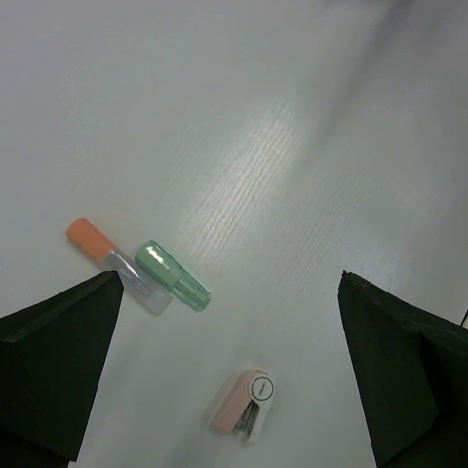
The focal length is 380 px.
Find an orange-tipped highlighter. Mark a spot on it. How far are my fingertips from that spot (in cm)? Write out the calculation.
Where the fingertips would meet: at (226, 282), depth ≈ 14.9 cm
Orange-tipped highlighter: at (149, 292), depth ≈ 37.0 cm
Ahead = object depth - fingertip depth = 37.0 - 14.9 = 22.1 cm
Right of the fingertips ≈ -8.4 cm
Down from the fingertips ≈ 3.8 cm
Total distance = sqrt(ahead^2 + right^2 + down^2) = sqrt(22.1^2 + (-8.4)^2 + 3.8^2) = 23.9 cm
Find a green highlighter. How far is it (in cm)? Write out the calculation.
Position in the image: (154, 258)
Edges: (140, 247), (207, 305)
Apparent span = sqrt((207 - 140)^2 + (305 - 247)^2) = 89 px
Physical span ≈ 8.6 cm
Depth = focal length * physical span / apparent span = 380 * 8.6 / 89 = 36.7 cm
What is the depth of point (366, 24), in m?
0.454
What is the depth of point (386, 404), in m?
0.101
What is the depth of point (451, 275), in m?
0.420
